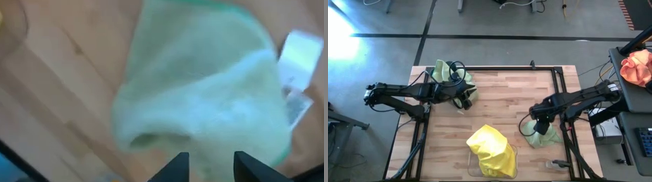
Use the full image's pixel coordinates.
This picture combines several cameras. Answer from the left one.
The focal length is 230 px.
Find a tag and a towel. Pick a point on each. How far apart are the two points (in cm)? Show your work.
Tag: pixel (296, 59), depth ≈ 22.4 cm
Towel: pixel (203, 98), depth ≈ 16.8 cm
Gap in the image plane ≈ 10.4 cm
Depth gap = 22.4 − 16.8 = 5.6 cm
Straight-line distance = √(gap in the image plane² + depth gap²) = √(10.4² + 5.6²) = 11.8 cm
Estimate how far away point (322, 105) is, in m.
0.24
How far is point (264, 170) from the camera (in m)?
0.08
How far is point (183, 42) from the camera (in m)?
0.20
